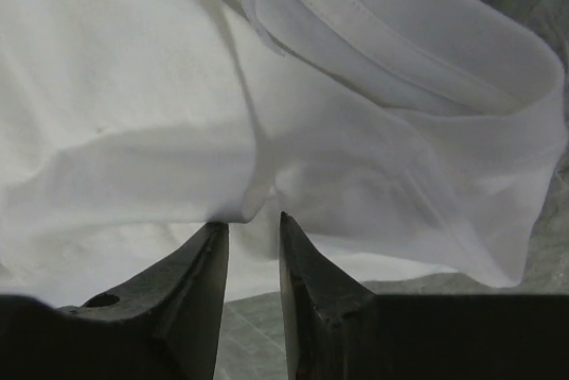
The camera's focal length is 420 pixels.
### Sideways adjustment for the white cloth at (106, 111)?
Left 0.052 m.

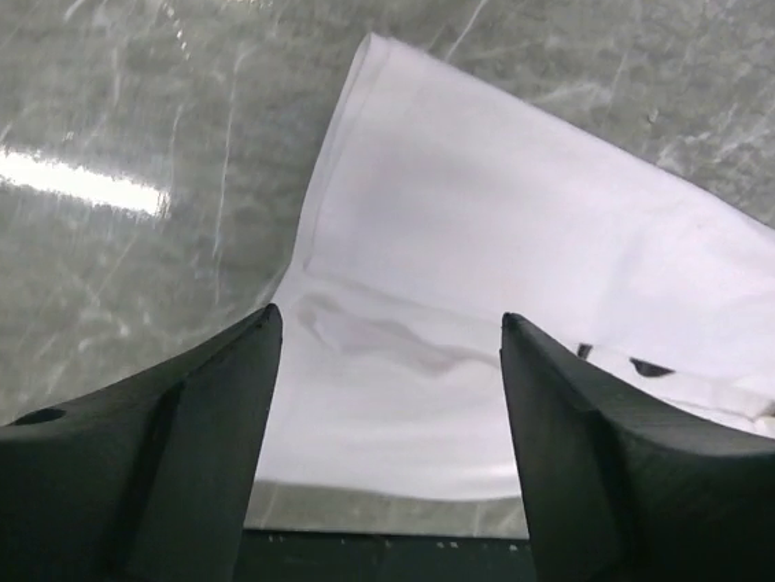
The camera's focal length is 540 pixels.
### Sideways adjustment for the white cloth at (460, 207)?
Right 0.031 m.

